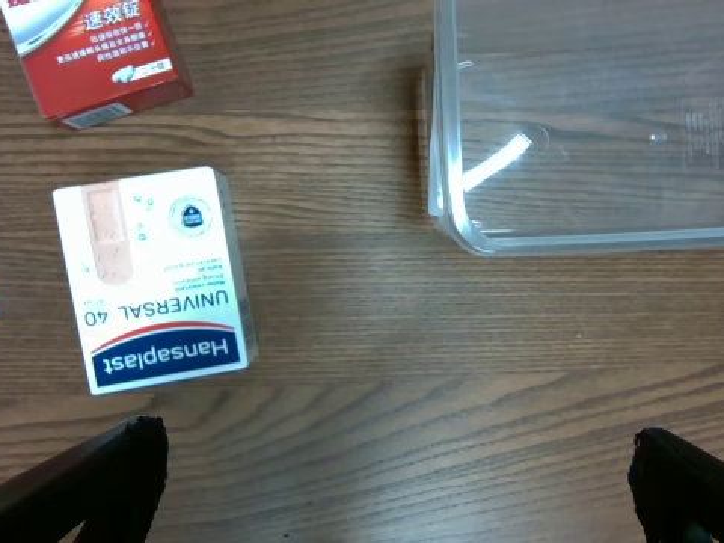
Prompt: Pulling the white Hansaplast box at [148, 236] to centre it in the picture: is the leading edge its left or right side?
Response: right

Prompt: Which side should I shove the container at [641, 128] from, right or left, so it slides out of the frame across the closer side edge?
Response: left

